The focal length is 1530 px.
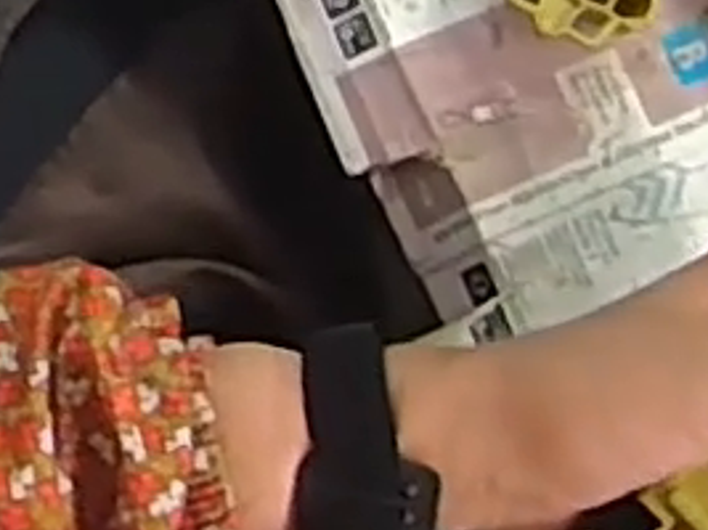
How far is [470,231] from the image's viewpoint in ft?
1.654

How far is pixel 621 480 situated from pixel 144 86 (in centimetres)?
28.7

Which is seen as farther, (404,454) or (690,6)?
(690,6)

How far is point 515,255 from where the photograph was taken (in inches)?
19.76

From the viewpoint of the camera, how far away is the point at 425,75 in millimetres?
506

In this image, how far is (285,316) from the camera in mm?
572

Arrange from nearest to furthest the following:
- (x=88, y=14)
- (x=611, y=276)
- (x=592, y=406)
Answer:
(x=592, y=406) → (x=611, y=276) → (x=88, y=14)

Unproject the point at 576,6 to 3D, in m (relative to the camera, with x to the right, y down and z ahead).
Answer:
(0.070, -0.081, 0.475)

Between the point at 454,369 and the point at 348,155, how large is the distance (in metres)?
0.151

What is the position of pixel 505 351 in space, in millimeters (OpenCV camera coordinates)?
(38, 22, 386)

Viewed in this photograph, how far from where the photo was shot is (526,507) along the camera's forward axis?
1.283ft

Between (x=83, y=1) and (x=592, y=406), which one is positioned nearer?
(x=592, y=406)

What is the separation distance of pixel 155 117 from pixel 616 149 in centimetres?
18.5

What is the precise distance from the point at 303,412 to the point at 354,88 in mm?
160

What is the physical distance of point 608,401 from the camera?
14.79 inches

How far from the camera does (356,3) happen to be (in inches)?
20.09

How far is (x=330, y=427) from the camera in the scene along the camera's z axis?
38.5cm

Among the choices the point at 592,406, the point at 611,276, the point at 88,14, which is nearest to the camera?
the point at 592,406

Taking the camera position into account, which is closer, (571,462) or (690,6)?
(571,462)

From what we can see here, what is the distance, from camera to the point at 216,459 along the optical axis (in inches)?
14.97

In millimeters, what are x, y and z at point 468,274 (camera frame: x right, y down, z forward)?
(38, 3, 511)

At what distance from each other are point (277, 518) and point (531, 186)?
0.165 m

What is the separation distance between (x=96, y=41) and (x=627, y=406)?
322 mm
